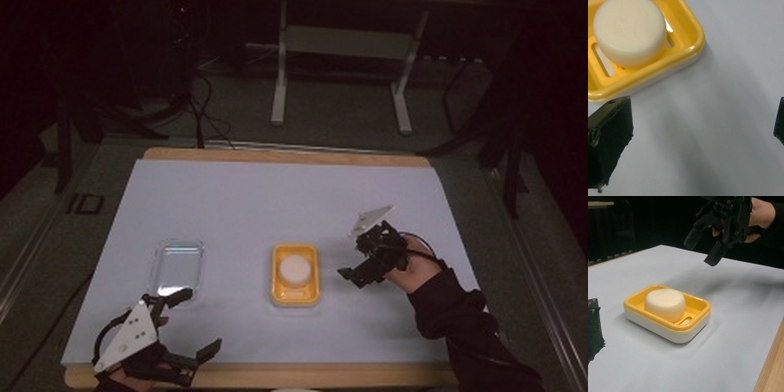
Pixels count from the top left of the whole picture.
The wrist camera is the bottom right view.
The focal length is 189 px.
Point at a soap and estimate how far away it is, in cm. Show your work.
Pixel: (665, 303)
Opposite edges: (648, 294), (685, 311)
Apparent size = √((685 − 648)² + (311 − 294)²) = 41 px
Physical size ≈ 6.6 cm
Depth = focal length × physical size / apparent size = 189 × 6.6 / 41 = 30.4 cm
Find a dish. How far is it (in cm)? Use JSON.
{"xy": [665, 322], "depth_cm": 26.5}
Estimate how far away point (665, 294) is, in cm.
31.0
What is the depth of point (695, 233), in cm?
38.0
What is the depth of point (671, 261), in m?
0.605
